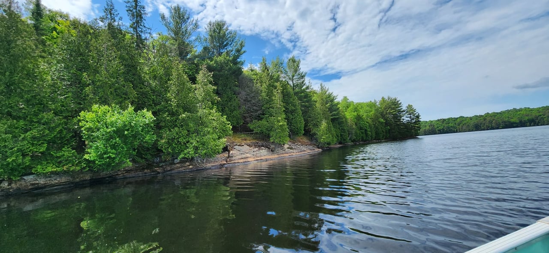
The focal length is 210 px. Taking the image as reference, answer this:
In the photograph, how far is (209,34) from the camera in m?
41.4

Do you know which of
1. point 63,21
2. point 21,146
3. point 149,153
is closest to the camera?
point 21,146

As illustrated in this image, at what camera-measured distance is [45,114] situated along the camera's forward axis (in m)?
15.8

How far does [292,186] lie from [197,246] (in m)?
7.14

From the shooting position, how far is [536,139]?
2853cm

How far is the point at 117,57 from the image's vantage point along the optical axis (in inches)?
867

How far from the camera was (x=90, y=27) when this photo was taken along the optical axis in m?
22.3

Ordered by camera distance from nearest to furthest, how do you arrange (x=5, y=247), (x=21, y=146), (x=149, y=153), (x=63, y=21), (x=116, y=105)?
1. (x=5, y=247)
2. (x=21, y=146)
3. (x=116, y=105)
4. (x=149, y=153)
5. (x=63, y=21)

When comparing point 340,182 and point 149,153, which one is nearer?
point 340,182

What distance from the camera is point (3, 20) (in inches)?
605

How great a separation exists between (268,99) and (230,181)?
2802 cm

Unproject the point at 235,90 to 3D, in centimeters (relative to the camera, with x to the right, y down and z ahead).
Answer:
(-732, -664, 3903)

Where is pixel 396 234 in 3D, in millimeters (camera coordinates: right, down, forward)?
(3279, 2916, 5625)

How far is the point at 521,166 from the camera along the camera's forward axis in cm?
1294

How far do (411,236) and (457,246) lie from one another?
3.00 feet

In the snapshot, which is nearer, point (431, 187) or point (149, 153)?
point (431, 187)

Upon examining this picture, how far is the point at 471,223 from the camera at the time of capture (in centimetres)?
597

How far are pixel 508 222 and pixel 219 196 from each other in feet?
34.7

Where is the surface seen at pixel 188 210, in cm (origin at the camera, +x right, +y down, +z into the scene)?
(-350, 340, 847)

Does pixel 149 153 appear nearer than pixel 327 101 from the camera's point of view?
Yes

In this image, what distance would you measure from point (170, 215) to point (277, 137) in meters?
29.4

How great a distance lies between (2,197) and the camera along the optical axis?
1364cm

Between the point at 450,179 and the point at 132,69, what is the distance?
96.4 ft
